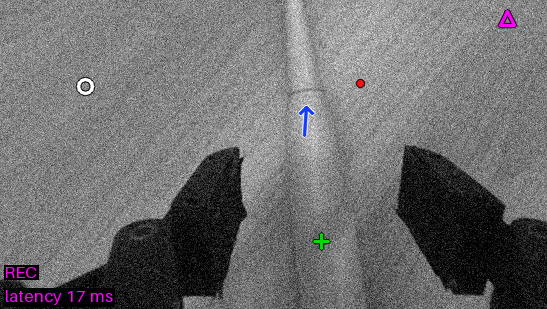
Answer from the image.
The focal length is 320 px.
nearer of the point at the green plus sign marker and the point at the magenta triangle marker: the point at the green plus sign marker
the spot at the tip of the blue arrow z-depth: 13.1 centimeters
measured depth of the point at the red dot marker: 14.8 centimeters
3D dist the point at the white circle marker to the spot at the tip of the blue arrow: 11.2 centimeters
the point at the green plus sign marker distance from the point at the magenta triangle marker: 13.8 centimeters
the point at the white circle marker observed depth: 16.3 centimeters
